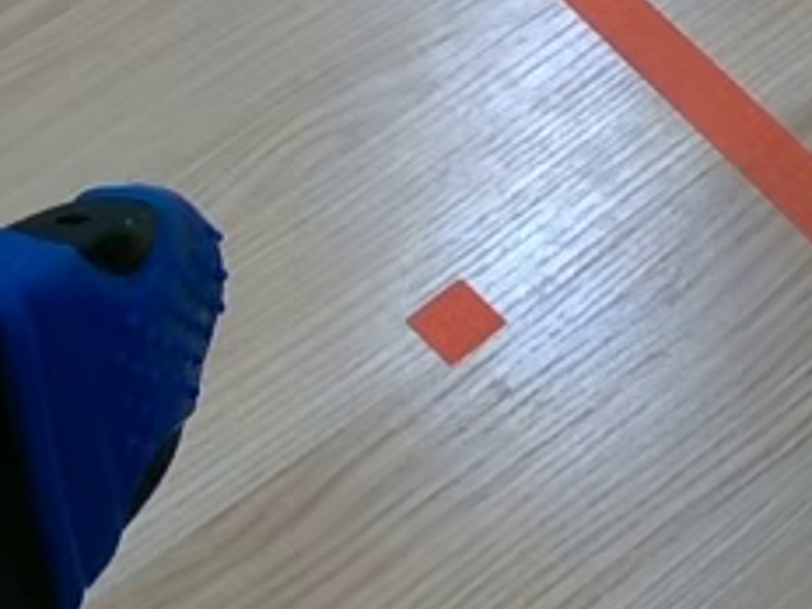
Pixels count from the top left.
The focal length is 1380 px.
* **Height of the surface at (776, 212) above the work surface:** 0.0 centimeters
